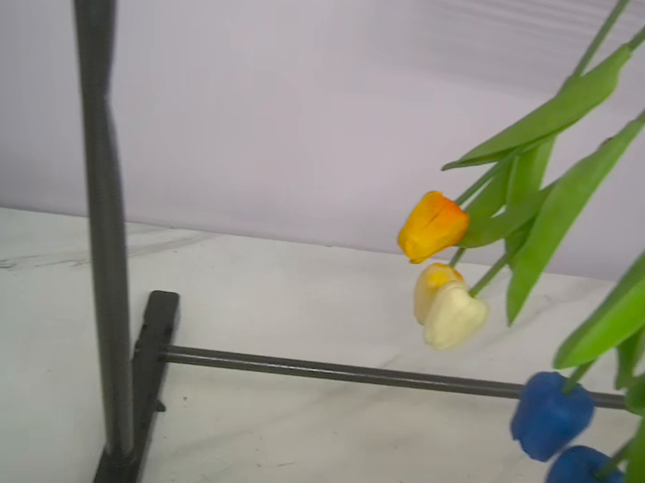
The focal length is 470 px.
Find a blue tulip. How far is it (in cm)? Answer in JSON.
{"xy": [552, 416], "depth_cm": 24.0}
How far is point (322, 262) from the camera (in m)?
0.54
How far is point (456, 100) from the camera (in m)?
0.51
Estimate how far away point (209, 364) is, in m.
0.39
